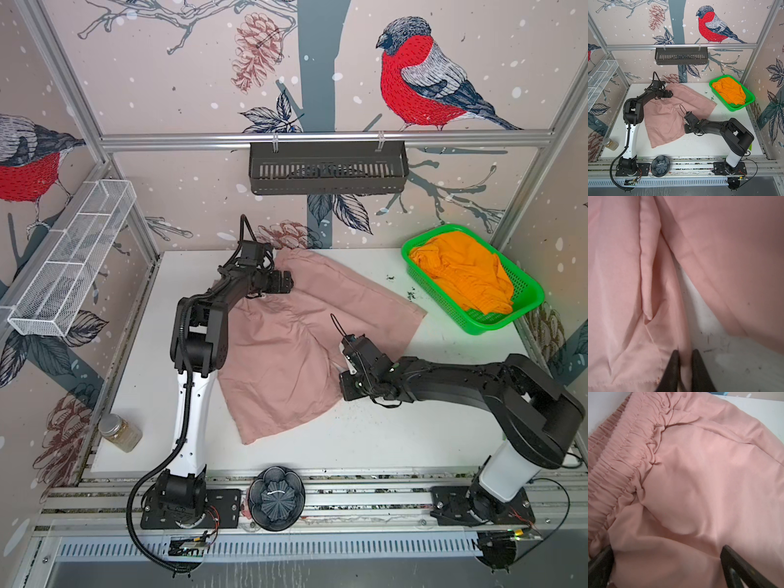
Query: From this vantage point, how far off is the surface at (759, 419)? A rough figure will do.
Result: Around 22cm.
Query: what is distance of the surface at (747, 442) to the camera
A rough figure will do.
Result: About 18cm from the camera.
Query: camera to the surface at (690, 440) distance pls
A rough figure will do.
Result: It's roughly 13cm from the lens.
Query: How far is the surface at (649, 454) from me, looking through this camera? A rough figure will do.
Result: Depth: 11cm.
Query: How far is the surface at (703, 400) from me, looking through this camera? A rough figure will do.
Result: About 15cm from the camera.
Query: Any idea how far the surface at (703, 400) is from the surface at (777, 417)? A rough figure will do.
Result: Looks like 19cm.
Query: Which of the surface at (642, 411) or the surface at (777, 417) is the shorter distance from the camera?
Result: The surface at (642, 411), I think.
